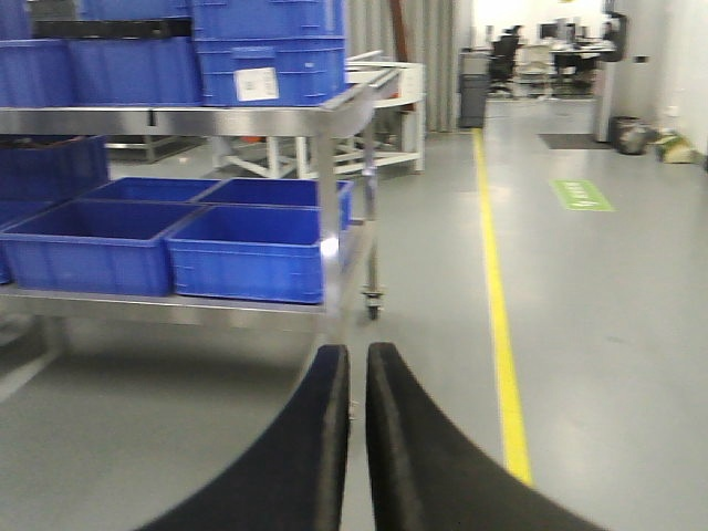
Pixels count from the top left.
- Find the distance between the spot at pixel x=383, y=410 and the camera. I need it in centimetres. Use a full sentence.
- Seen from the camera, the spot at pixel x=383, y=410 lies at a depth of 9cm.
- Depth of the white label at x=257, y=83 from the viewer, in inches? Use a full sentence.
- The camera sees the white label at x=257, y=83 at a depth of 54in.
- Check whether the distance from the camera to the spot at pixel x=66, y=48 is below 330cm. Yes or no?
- yes
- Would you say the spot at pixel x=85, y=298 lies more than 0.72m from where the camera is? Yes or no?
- yes
